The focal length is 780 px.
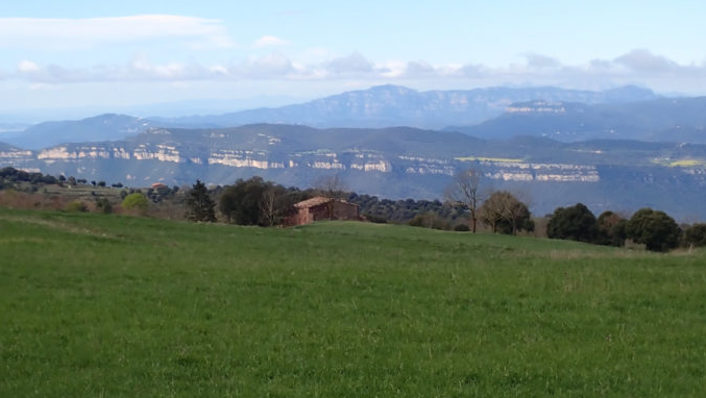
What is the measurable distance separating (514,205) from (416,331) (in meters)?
60.3

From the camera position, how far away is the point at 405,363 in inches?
471

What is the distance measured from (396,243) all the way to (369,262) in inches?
598

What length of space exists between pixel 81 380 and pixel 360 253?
22.0m

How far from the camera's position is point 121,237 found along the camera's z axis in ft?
110

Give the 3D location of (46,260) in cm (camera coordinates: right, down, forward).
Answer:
(-893, 180, 2277)

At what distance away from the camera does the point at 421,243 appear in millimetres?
43091

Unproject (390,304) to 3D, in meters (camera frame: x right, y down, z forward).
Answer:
(0.79, 2.23, 16.59)

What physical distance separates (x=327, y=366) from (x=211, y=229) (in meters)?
30.8

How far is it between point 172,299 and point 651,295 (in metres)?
10.6

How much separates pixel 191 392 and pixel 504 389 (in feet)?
14.0

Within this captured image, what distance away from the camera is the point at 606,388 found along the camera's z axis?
35.8ft

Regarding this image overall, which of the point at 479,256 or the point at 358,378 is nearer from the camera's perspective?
the point at 358,378

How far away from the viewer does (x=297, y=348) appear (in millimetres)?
12824

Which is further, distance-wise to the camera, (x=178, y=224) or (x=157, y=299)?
(x=178, y=224)

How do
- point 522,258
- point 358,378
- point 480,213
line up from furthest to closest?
point 480,213 → point 522,258 → point 358,378

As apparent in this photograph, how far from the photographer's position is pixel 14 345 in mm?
12946

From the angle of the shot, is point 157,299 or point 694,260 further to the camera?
point 694,260

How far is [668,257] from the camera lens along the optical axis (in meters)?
27.9

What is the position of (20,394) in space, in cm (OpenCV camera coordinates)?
(-447, 262, 1059)

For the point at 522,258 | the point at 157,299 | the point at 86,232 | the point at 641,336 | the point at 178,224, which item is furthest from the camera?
the point at 178,224

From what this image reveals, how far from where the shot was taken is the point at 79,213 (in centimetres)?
4488

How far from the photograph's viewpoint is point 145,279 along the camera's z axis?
1987 centimetres
